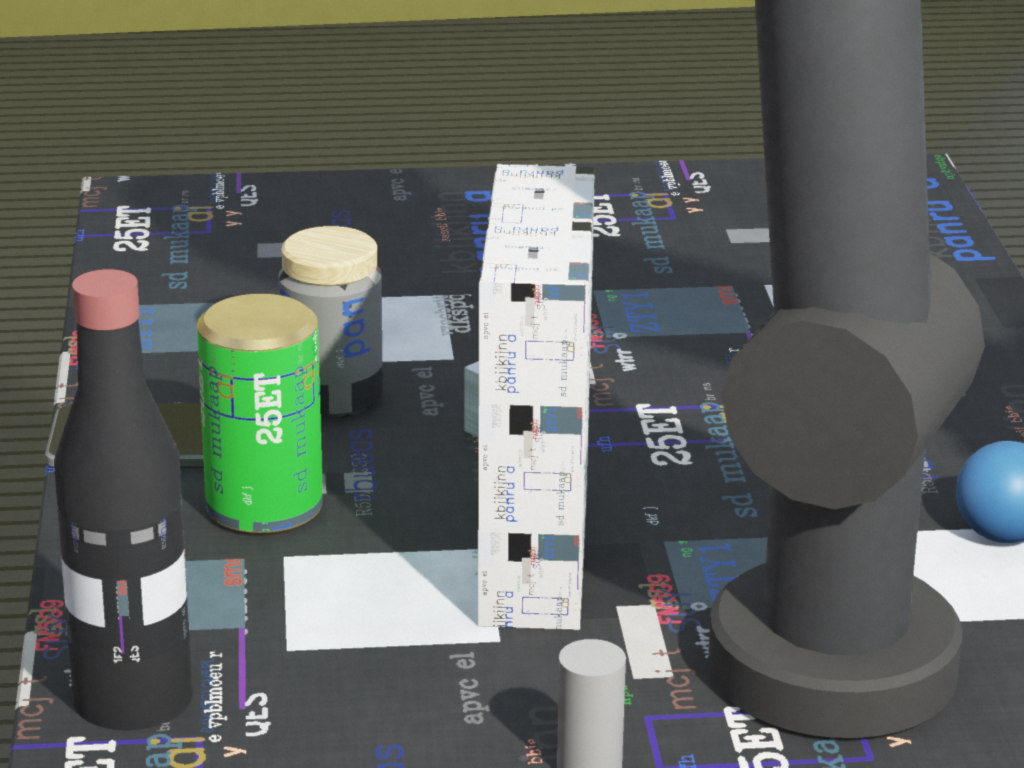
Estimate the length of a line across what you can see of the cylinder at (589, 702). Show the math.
Physical span ≈ 3.1 cm
Opposite edges: (558, 702), (623, 704)
Span in pixels = √((623 − 558)² + (704 − 702)²) = 65 px
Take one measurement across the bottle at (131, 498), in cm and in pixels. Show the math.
Physical span ≈ 5.9 cm
Opposite edges: (57, 503), (181, 496)
Span in pixels = √((181 − 57)² + (503 − 496)²) = 124 px
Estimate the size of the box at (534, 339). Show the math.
Physical span ≈ 24.8 cm
Opposite edges: (527, 627), (539, 166)
Span in pixels = √((539 − 527)² + (627 − 166)²) = 461 px
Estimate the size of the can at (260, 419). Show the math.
Physical span ≈ 13.4 cm
Opposite edges: (256, 294), (264, 534)
Span in pixels = √((264 − 256)² + (534 − 294)²) = 240 px
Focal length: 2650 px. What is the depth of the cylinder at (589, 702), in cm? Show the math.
Distance = focal length × physical span / span in pixels = 2650 × 3.1 / 65 = 126.4 cm
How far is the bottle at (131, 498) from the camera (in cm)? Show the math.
Distance = focal length × physical span / span in pixels = 2650 × 5.9 / 124 = 126.1 cm
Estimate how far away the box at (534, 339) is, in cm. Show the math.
Distance = focal length × physical span / span in pixels = 2650 × 24.8 / 461 = 142.6 cm
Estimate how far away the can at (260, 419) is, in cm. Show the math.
Distance = focal length × physical span / span in pixels = 2650 × 13.4 / 240 = 148.0 cm
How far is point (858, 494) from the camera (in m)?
1.25
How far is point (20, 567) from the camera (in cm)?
296.1
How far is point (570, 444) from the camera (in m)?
1.35
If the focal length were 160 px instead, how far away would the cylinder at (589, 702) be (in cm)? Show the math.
Distance = focal length × physical span / span in pixels = 160 × 3.1 / 65 = 7.6 cm
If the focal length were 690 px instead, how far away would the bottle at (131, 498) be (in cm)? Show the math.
Distance = focal length × physical span / span in pixels = 690 × 5.9 / 124 = 32.8 cm
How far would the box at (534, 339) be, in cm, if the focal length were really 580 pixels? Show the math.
Distance = focal length × physical span / span in pixels = 580 × 24.8 / 461 = 31.2 cm
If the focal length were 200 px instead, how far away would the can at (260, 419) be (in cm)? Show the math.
Distance = focal length × physical span / span in pixels = 200 × 13.4 / 240 = 11.2 cm
